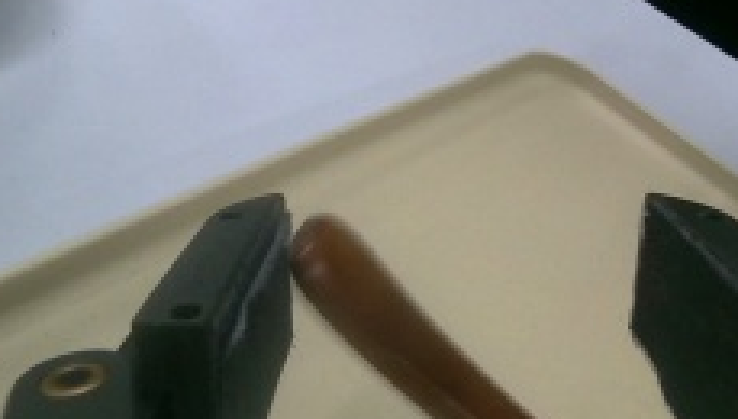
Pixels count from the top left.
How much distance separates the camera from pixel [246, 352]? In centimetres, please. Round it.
8cm
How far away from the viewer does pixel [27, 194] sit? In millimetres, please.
195mm
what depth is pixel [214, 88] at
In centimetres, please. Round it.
26cm
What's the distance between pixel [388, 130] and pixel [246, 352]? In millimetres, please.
197mm
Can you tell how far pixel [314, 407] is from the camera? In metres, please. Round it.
0.18m
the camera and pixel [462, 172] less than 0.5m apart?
yep
